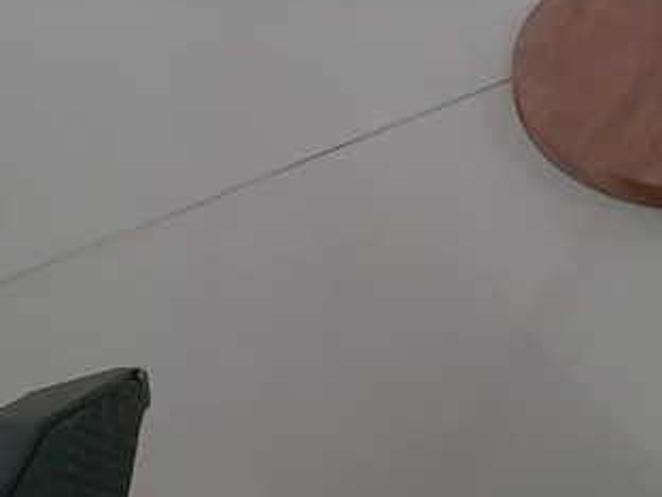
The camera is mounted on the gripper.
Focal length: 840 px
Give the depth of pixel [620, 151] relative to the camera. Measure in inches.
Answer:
About 11.7in.
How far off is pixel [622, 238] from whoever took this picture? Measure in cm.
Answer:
About 28.3cm.
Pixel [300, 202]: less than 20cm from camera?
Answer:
no
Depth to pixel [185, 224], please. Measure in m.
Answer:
Around 0.335m.
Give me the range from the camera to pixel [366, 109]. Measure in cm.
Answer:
About 35.5cm from the camera.
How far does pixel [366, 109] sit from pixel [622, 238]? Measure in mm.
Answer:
124mm or so.
